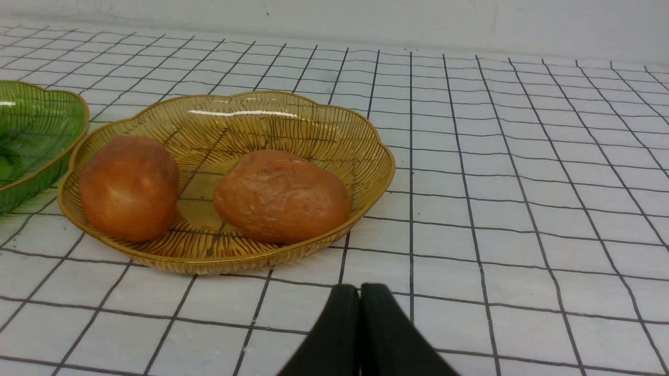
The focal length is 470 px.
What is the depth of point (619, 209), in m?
0.40
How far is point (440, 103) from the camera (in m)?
0.57
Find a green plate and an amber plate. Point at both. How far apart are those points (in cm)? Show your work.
Green plate: at (43, 114), depth ~ 47.2 cm
Amber plate: at (210, 128), depth ~ 46.2 cm
Offset in the image plane ~ 16.9 cm
Depth offset = 47.2 - 46.2 = 1.0 cm
Distance = sqrt(offset in the image plane**2 + depth offset**2) = sqrt(16.9**2 + 1.0**2) = 16.9 cm
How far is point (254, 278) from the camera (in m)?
0.32
